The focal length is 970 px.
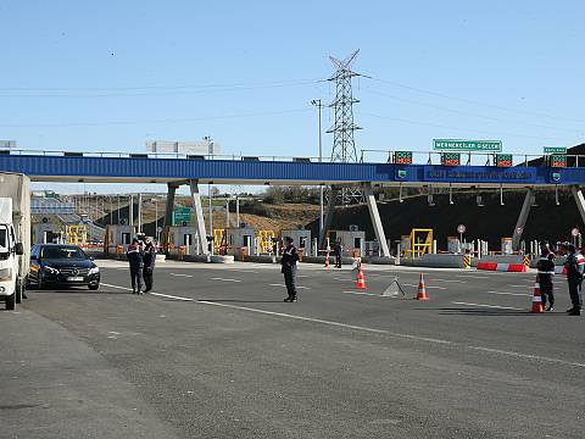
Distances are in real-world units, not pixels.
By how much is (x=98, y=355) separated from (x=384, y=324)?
6949mm

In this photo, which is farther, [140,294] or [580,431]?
[140,294]

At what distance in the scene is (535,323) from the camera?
19362 mm

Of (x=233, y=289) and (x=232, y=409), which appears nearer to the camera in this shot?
(x=232, y=409)

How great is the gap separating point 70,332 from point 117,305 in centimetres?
693

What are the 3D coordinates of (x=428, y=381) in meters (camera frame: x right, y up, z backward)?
(1.61, -1.91, -11.43)

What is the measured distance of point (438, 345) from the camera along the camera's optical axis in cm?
1536

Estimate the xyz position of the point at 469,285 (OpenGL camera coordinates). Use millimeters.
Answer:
(6435, -2411, -35056)

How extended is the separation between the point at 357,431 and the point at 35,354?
23.1ft

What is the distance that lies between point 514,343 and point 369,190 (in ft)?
169

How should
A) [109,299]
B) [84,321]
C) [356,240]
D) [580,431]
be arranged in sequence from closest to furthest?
[580,431] < [84,321] < [109,299] < [356,240]

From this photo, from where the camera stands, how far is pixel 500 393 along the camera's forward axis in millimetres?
10540

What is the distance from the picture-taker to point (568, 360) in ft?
44.3

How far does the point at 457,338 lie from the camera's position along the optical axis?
16.5 meters

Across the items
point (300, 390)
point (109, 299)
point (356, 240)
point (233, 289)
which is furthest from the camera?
point (356, 240)

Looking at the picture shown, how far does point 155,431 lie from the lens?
8285 millimetres

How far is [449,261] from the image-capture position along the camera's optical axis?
57786mm

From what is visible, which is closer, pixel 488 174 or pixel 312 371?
pixel 312 371

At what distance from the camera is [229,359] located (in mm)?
13411

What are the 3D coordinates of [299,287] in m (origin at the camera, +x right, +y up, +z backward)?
(0.24, -2.39, -34.09)

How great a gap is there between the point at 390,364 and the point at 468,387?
7.09 feet

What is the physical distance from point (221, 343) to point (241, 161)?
1897 inches

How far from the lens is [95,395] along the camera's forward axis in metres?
10.2
